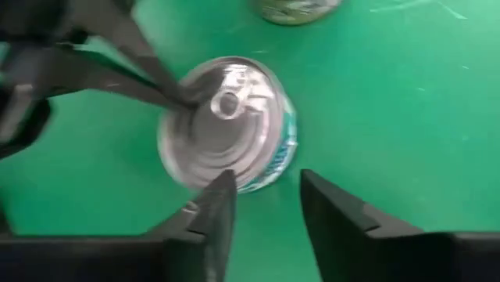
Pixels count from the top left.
Q1. Estimate how far the can @ (226, 121) sits to the left or right of the gripper tips. (Unit: cm) Just the number. Positive means right.
A1. -2.4

Q2. Give the vertical distance between the gripper's pointing direction and the can @ (226, 121) in the hand-mounted camera view. (Unit: cm) Just the number. Count up as positive.
A2. +1.1

Q3. distance camera the can @ (226, 121)
(Unit: cm) Just the number.
A3. 15.8

